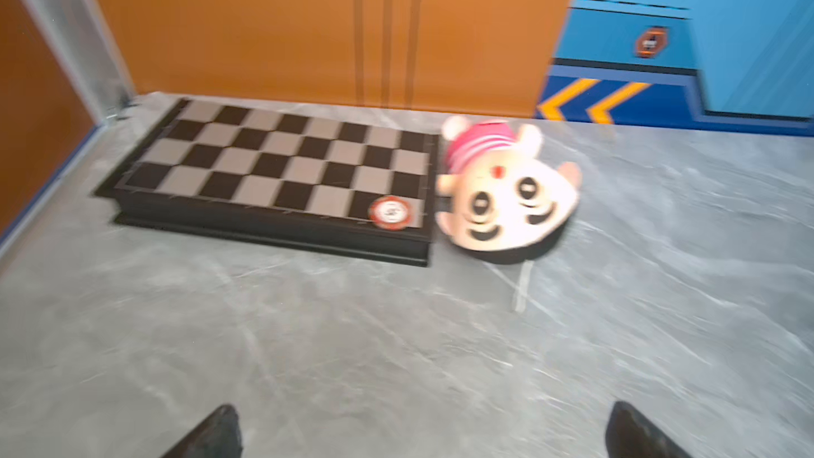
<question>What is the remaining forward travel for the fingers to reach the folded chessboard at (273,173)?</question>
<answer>about 301 millimeters</answer>
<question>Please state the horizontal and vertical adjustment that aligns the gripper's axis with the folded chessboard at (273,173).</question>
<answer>left 150 millimeters, then down 54 millimeters</answer>
